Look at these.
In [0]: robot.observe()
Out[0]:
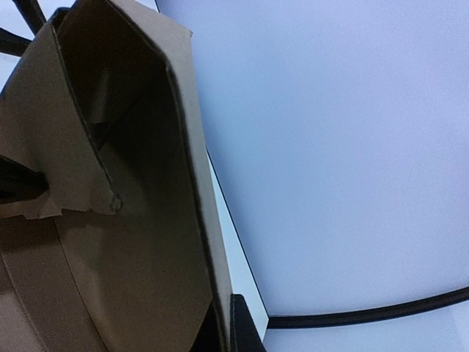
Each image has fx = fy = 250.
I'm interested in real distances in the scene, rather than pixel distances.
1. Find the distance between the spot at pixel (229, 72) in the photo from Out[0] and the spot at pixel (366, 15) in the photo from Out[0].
~11 in
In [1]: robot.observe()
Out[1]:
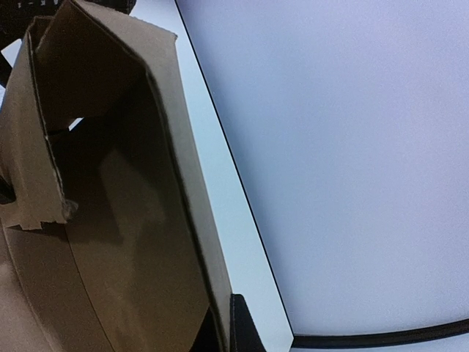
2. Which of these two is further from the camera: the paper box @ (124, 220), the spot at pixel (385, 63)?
the spot at pixel (385, 63)
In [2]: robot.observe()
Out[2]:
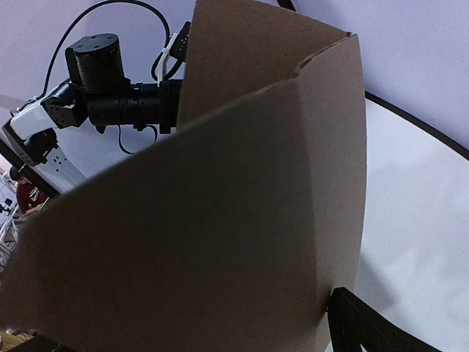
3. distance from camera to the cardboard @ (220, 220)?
~2 in
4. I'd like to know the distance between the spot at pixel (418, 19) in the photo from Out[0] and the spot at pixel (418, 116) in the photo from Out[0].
~7 in
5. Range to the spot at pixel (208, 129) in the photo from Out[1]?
~17 in
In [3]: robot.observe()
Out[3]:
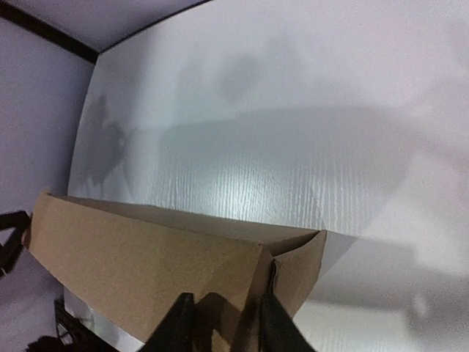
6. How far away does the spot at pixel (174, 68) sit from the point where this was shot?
~16 in
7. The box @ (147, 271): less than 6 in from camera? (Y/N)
Y
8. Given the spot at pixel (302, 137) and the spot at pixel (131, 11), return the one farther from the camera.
the spot at pixel (131, 11)
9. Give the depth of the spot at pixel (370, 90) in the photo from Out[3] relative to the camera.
~10 in
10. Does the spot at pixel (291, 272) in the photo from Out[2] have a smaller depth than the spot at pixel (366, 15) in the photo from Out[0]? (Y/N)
Y
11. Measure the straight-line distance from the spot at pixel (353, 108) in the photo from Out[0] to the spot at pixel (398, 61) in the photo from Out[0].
~5 in
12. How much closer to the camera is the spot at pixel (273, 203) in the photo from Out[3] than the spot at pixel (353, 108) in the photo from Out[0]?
5 in
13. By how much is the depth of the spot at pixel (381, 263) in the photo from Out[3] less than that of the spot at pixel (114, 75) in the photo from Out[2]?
2 in
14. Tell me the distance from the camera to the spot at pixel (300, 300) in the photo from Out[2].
~3 in
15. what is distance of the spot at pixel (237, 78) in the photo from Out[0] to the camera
~18 in
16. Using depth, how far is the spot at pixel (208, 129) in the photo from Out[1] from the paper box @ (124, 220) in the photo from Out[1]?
~12 in
